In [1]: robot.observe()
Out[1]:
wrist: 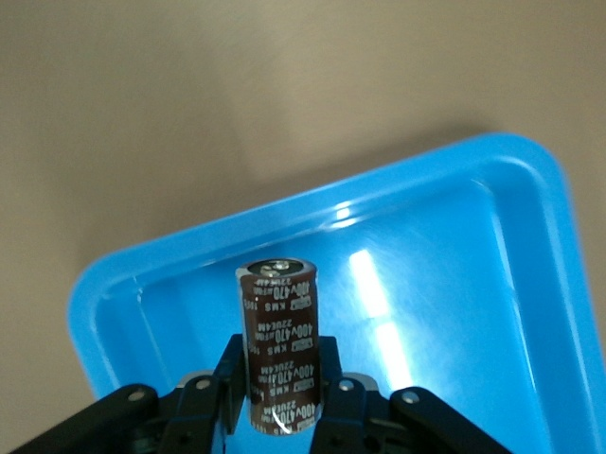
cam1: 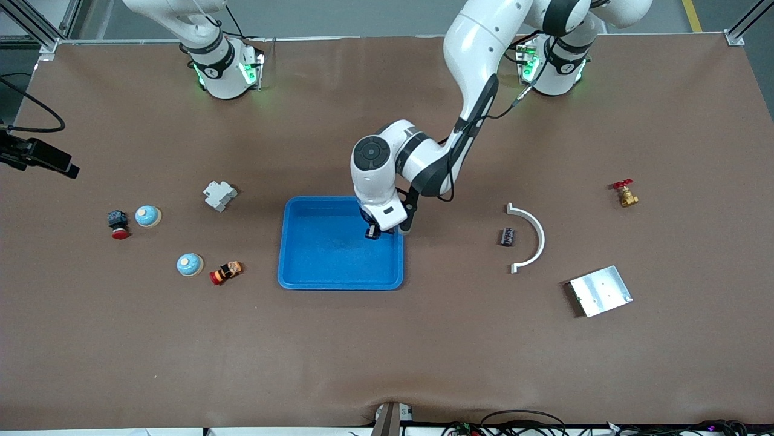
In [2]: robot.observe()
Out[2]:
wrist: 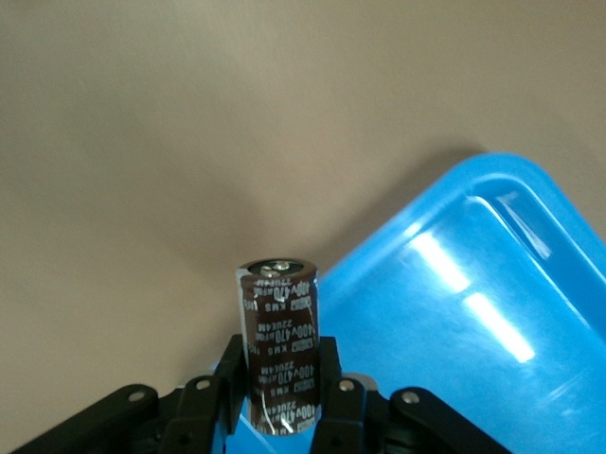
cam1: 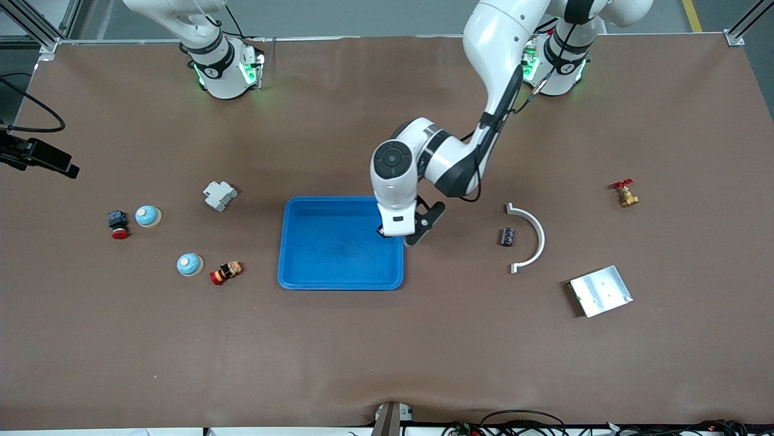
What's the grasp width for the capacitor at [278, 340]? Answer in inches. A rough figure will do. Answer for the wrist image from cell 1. around 1 inch
